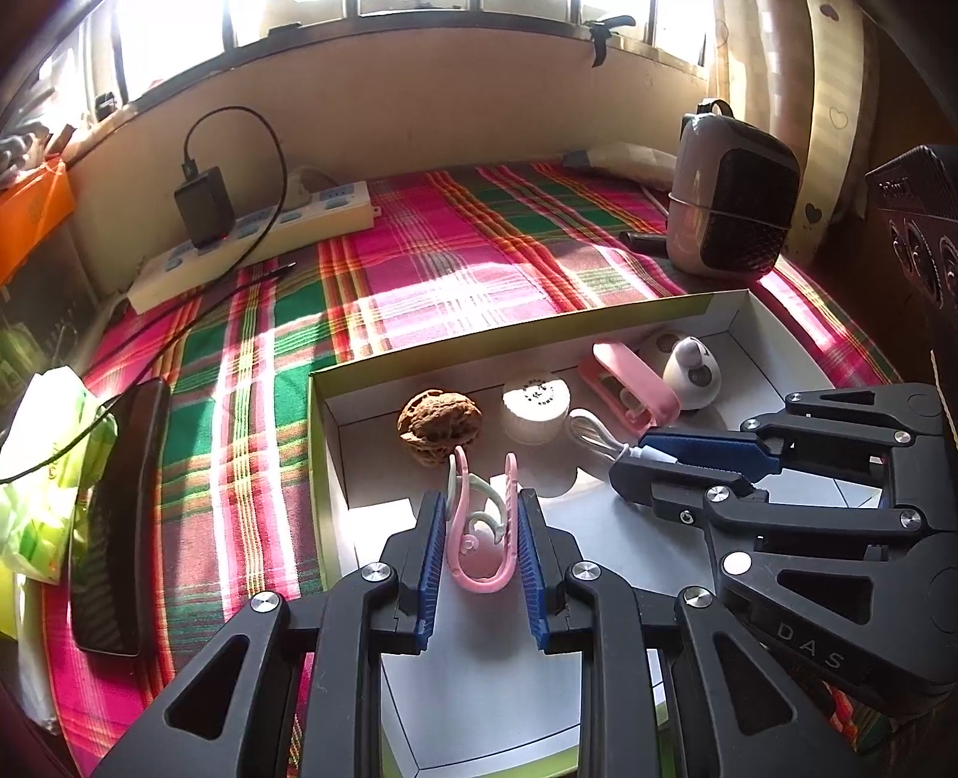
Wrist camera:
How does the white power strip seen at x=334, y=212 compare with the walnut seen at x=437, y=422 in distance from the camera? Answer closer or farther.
farther
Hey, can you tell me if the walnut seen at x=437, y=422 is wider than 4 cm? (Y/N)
N
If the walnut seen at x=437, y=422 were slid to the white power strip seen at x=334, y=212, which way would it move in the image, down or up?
up
